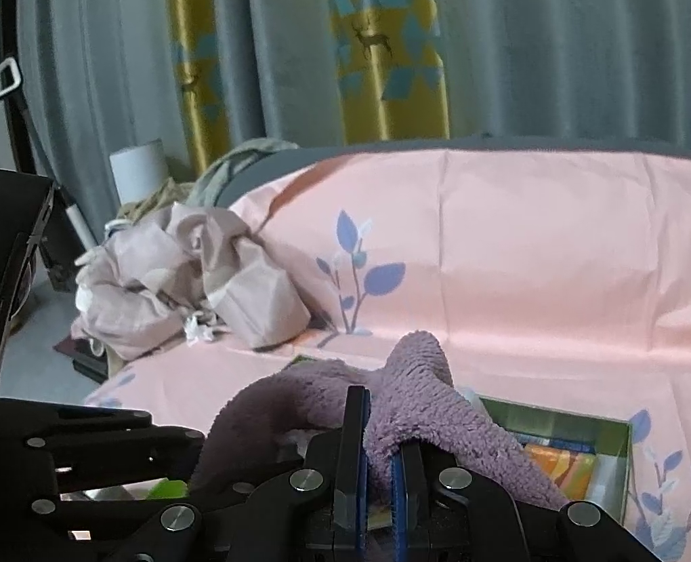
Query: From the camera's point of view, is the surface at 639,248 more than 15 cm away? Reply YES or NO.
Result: YES
